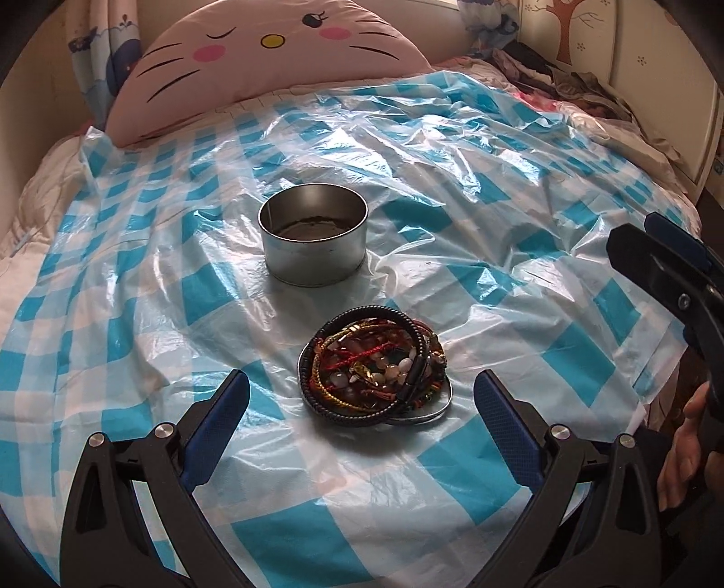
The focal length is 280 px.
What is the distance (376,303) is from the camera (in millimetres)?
221

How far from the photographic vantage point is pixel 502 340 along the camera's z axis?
17.6 centimetres

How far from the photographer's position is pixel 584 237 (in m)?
0.25

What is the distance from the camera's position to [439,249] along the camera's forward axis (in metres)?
0.26

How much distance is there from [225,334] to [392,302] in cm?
13.4

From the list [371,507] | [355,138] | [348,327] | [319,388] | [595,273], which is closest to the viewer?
[371,507]

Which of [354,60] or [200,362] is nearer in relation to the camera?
[200,362]

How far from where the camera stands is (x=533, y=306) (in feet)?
0.61

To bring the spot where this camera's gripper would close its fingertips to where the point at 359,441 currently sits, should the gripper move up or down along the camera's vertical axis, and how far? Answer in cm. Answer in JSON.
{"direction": "down", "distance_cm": 4.9}

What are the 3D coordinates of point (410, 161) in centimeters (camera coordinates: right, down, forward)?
(6.4, -16.7, 31.9)

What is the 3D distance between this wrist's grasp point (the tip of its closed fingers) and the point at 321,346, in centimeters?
4.5

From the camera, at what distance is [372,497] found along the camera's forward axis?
109 mm

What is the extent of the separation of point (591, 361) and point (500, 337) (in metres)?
0.08

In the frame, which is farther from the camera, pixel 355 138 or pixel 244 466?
pixel 355 138

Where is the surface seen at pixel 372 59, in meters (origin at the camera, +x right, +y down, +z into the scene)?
(0.041, -0.748, 0.651)

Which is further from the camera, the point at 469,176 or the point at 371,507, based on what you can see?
the point at 469,176

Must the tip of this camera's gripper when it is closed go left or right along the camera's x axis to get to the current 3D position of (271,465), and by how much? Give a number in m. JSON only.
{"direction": "left", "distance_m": 0.045}

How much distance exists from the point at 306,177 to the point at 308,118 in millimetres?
273

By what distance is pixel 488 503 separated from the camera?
0.10 meters

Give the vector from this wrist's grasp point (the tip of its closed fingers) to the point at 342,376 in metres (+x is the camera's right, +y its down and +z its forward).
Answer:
(-0.010, 0.014, 0.030)

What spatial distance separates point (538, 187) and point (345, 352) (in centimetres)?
31.9

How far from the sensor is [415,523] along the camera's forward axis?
0.10 metres

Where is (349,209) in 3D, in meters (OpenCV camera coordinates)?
(-0.010, -0.084, 0.265)

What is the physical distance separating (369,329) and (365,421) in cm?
5.9

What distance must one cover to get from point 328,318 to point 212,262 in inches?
5.10

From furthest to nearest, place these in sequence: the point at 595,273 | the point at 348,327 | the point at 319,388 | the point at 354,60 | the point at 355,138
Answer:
the point at 354,60
the point at 355,138
the point at 595,273
the point at 348,327
the point at 319,388

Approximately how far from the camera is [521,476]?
0.06m
